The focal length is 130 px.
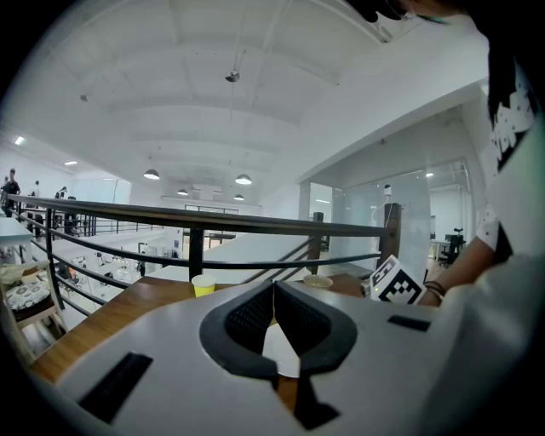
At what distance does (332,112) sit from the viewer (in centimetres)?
178.2

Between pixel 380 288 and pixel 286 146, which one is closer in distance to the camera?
pixel 380 288

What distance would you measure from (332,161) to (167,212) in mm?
2438

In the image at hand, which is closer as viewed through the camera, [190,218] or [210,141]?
[190,218]

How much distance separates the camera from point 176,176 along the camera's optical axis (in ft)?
14.810

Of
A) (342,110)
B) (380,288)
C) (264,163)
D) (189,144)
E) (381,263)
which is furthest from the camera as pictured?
(264,163)

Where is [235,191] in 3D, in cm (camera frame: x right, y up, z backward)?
(-150.9, 111.6, -523.1)

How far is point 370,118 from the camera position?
113.7 centimetres

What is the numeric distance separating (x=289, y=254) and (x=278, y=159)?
3.474 metres

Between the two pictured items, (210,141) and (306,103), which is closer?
(306,103)

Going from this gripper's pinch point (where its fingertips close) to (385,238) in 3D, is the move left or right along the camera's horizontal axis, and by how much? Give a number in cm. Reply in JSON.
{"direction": "right", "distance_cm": 101.2}

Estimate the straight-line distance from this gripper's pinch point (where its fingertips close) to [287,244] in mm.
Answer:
2216

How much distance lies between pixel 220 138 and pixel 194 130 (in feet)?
2.591

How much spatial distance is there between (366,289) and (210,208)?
5.720 metres

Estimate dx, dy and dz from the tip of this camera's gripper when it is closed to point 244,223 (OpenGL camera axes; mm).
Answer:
(-126, 28, -452)

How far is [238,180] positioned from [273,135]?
1664 mm

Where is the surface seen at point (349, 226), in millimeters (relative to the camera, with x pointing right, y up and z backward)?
(502, -54, -756)

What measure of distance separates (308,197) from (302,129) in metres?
1.789

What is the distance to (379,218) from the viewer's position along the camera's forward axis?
107.12 inches

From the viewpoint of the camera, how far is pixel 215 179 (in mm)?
4848

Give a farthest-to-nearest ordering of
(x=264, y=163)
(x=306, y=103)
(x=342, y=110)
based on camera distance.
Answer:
1. (x=264, y=163)
2. (x=306, y=103)
3. (x=342, y=110)

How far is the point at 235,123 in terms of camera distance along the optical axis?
2.927 meters

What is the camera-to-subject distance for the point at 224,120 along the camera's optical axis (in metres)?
2.781

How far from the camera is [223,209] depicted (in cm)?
528.4

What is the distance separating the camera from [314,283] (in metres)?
0.476

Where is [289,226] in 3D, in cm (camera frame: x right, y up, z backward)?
(9.0, -4.5, -62.3)

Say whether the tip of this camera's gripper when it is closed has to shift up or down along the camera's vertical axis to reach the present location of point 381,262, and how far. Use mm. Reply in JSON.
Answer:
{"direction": "down", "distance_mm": 353}
